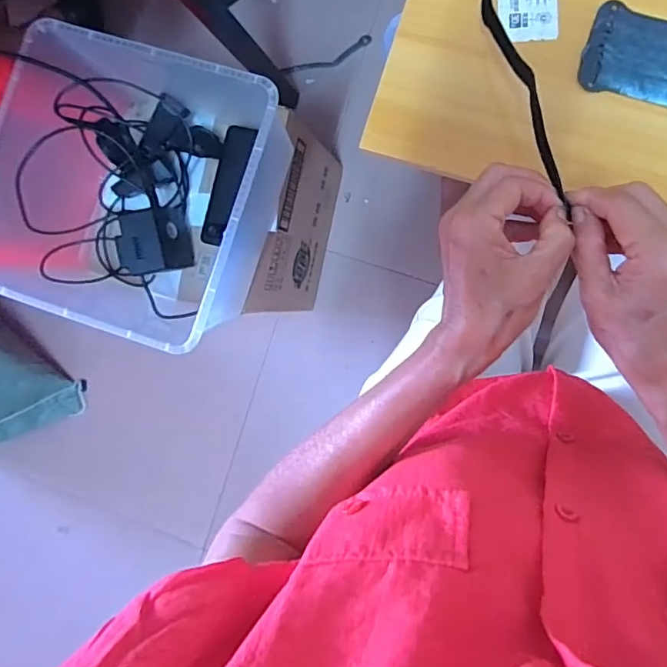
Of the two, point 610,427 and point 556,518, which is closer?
point 556,518

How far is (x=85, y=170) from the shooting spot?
698mm

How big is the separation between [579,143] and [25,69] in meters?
0.592

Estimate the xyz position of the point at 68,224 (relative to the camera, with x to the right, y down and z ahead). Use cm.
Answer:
(-33.6, -15.2, 71.9)

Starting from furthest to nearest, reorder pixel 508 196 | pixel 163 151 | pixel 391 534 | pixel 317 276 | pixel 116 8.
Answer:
1. pixel 116 8
2. pixel 317 276
3. pixel 163 151
4. pixel 508 196
5. pixel 391 534

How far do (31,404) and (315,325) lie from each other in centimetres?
55.6

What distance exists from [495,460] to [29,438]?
43.25 inches

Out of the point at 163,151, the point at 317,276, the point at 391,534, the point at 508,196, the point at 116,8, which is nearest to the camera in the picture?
the point at 391,534

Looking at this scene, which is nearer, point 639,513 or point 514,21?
point 639,513

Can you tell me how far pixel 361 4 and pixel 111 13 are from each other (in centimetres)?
54.2

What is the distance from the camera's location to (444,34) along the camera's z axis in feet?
1.278

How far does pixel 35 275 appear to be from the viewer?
2.152 feet

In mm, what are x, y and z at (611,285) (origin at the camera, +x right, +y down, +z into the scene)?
(153, -27, 252)

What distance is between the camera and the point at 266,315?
971 millimetres

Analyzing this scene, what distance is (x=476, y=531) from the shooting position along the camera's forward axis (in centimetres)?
23.8

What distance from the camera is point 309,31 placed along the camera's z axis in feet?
3.082

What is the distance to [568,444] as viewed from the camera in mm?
332

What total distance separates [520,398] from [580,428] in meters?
0.053

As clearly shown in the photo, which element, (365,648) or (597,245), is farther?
(597,245)

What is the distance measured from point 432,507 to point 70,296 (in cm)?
55.7

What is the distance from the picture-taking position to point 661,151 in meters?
0.346

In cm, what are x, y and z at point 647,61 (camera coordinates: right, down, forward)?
(25.5, -22.1, 34.7)

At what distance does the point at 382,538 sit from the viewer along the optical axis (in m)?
0.237
